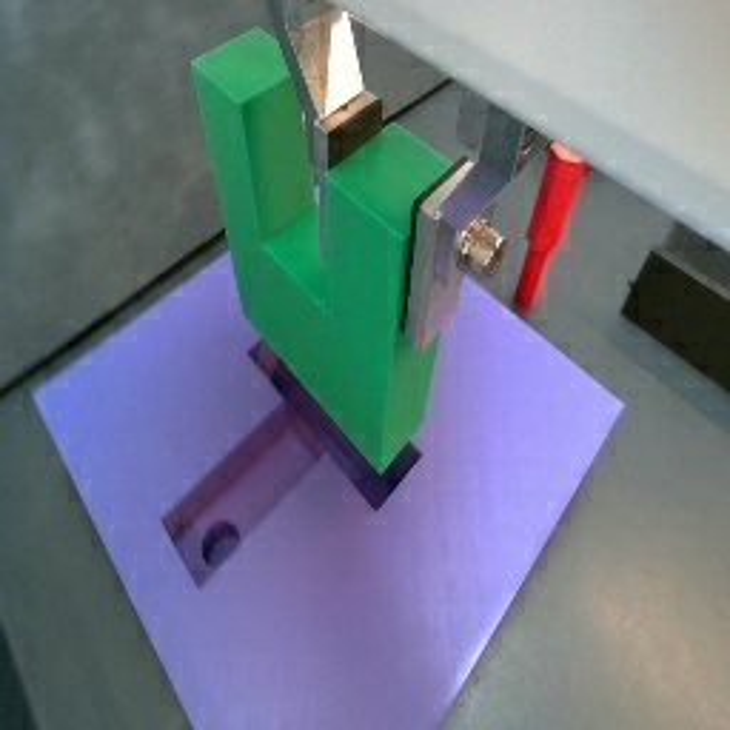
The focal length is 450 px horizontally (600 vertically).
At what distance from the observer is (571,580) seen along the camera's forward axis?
248 mm

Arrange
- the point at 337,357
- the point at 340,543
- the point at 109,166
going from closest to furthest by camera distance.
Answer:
the point at 337,357 < the point at 340,543 < the point at 109,166

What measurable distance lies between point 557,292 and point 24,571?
0.39m

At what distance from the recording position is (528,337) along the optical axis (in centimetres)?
26.3

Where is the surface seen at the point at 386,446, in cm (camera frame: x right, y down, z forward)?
(1.2, 2.4, 18.4)

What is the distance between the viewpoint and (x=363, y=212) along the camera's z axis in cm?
12.6

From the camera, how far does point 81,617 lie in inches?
9.28

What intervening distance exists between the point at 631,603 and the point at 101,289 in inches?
14.92

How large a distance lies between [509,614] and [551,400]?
9.0 cm

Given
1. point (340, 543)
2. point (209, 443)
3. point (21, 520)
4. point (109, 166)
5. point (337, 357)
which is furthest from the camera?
point (109, 166)

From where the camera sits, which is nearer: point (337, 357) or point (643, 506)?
point (337, 357)

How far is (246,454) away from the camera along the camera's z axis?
0.777 ft

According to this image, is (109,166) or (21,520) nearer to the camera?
(21,520)

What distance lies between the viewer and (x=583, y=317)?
0.34 metres

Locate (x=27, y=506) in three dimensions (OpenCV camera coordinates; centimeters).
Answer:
(-19.8, 6.2, 26.6)

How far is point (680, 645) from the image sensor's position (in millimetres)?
232

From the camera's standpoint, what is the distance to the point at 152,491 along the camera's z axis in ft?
0.70

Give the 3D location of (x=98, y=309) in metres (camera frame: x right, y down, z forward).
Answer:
(-0.192, -0.033, 0.329)

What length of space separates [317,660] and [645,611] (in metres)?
0.18

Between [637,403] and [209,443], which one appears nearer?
[209,443]

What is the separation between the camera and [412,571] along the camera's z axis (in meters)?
0.20

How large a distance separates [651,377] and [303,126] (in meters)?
0.28

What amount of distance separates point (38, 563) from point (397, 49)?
46.8 centimetres
